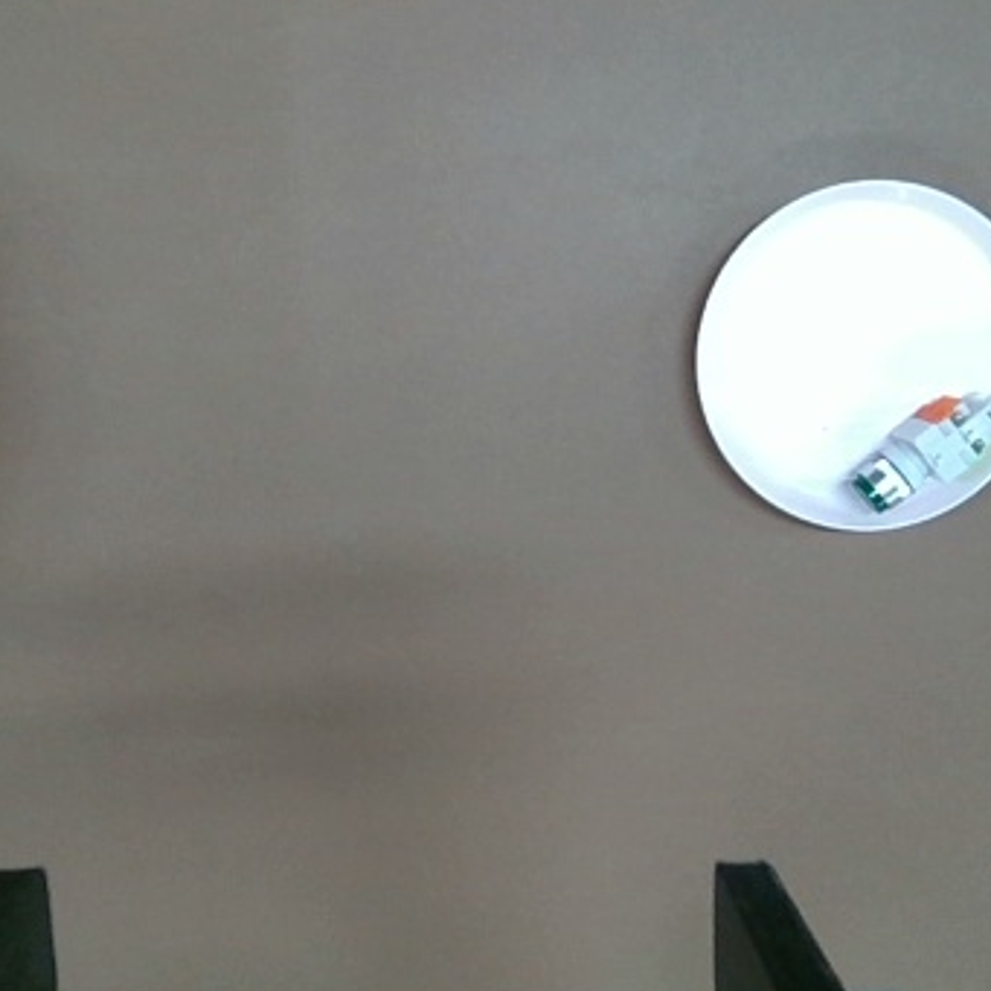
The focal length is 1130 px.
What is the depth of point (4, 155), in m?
0.612
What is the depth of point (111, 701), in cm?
64.8
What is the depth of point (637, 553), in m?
0.628
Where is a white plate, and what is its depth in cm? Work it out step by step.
Position in the image: (873, 300)
Endpoints: (873, 181), (873, 530)
Span in pixels = 530 − 181 = 349 px
Physical span ≈ 18.5 cm
Depth = focal length × physical span / span in pixels = 1130 × 18.5 / 349 = 59.9 cm
